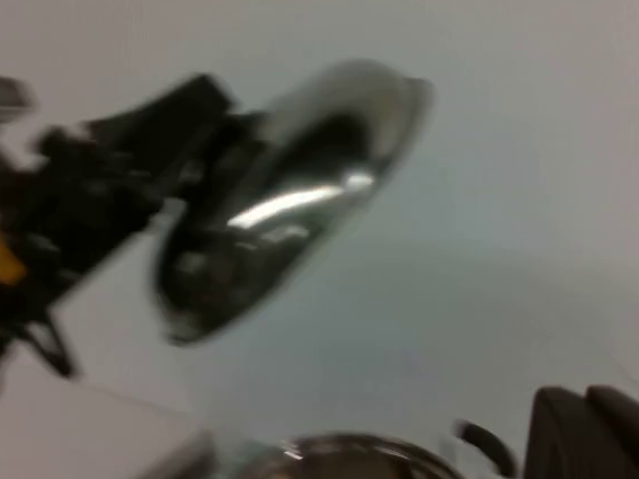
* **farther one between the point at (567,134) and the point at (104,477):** The point at (104,477).
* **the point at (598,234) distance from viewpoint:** 59.6 centimetres.
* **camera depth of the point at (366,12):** 60.6 centimetres.
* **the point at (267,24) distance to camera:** 63.3 centimetres.
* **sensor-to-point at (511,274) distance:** 63.9 centimetres.
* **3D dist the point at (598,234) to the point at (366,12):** 27.8 centimetres.
